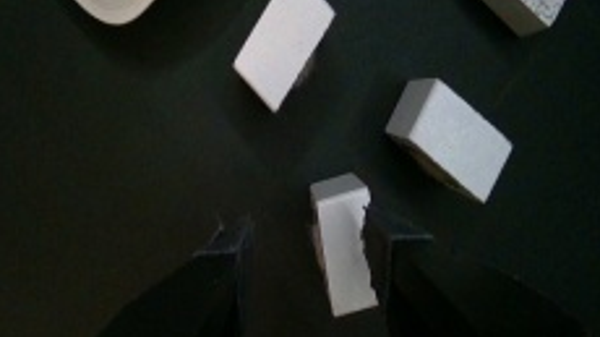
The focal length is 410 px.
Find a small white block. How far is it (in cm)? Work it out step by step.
Position in the image: (288, 32)
Edges: (260, 23), (311, 54)
Span in the image = sqrt((311 - 260)**2 + (54 - 23)**2) = 60 px
True span ~ 2.4 cm
Depth = focal length * true span / span in the image = 410 * 2.4 / 60 = 16.4 cm
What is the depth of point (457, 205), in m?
0.217
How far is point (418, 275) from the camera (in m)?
0.098
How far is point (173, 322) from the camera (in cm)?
8.4
